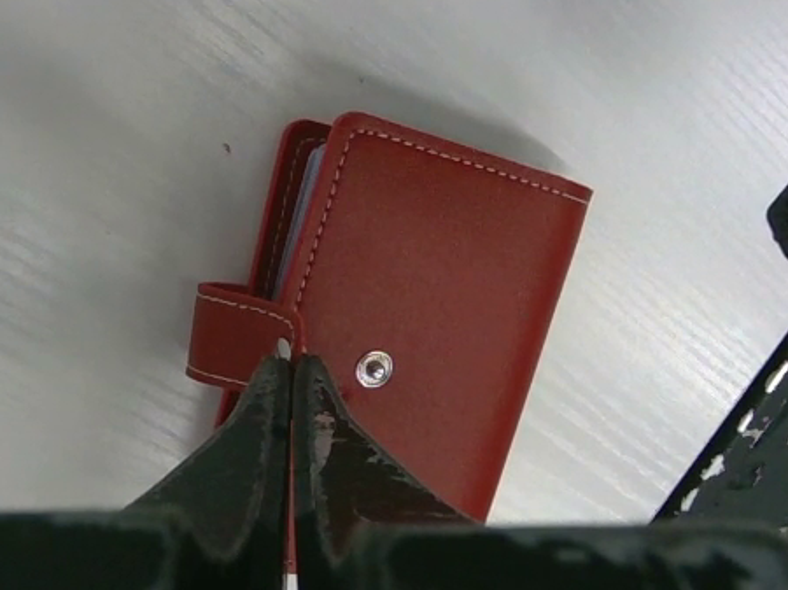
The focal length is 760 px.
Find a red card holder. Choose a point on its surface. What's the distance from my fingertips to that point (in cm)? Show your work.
Where the fingertips would meet: pixel (292, 367), depth ≈ 14.9 cm
Red card holder: pixel (407, 287), depth ≈ 16.6 cm
Forward = object depth - fingertip depth = 16.6 - 14.9 = 1.7 cm
Right of the fingertips ≈ 2.5 cm
Down from the fingertips ≈ -1.5 cm
Straight-line distance = √(forward² + right² + down²) = √(1.7² + 2.5² + (-1.5)²) = 3.4 cm
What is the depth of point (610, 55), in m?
0.191
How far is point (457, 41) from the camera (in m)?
0.181
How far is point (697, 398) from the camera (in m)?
0.224
